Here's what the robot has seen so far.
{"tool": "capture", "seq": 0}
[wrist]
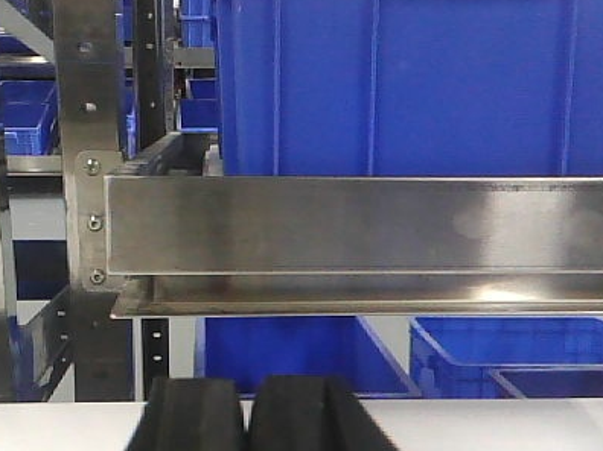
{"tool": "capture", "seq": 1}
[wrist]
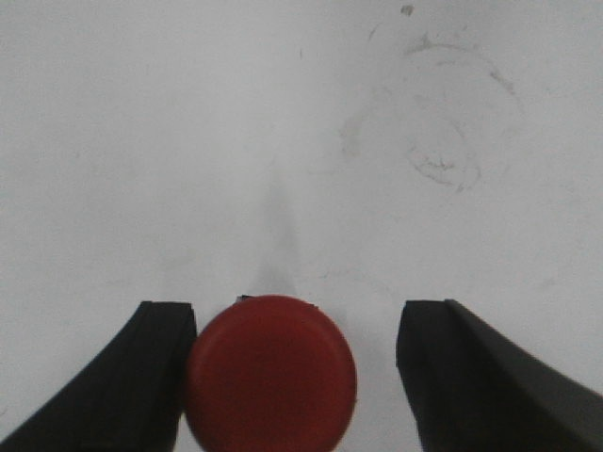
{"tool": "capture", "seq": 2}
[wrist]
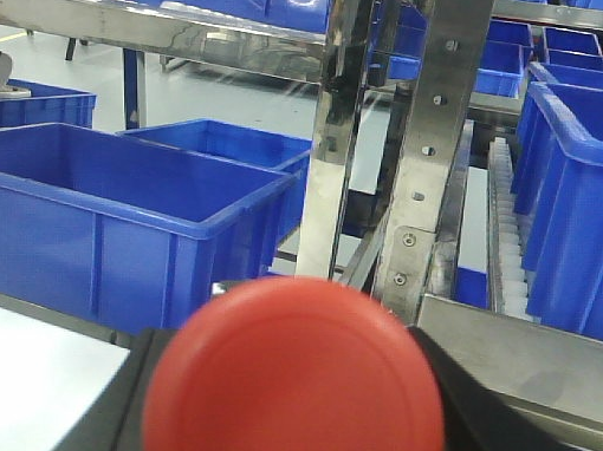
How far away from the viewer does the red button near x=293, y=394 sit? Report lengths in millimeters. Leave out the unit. 78
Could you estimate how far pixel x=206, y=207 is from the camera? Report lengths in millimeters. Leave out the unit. 998
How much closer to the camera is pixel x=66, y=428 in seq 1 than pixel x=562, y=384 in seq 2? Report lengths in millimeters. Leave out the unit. 406
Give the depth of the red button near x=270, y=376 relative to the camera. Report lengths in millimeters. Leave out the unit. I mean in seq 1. 100
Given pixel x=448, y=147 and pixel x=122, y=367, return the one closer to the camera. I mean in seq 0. pixel x=448, y=147
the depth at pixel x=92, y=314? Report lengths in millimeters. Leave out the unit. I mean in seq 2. 722
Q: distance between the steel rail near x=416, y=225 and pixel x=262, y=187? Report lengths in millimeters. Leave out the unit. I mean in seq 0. 112
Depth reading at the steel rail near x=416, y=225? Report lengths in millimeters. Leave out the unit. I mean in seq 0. 539
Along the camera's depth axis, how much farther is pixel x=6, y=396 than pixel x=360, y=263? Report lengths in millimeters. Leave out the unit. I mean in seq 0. 112
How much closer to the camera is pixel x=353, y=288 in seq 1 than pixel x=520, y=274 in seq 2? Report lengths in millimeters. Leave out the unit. 436
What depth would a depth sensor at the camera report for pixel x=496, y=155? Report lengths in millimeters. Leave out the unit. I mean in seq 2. 1162
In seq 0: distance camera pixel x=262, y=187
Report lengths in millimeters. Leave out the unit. 521
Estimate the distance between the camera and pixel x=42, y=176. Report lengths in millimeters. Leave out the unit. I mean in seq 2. 1018
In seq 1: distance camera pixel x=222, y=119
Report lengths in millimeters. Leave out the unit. 191
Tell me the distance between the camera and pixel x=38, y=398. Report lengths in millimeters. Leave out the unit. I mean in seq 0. 740
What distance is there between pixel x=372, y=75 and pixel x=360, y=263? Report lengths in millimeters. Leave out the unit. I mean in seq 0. 133
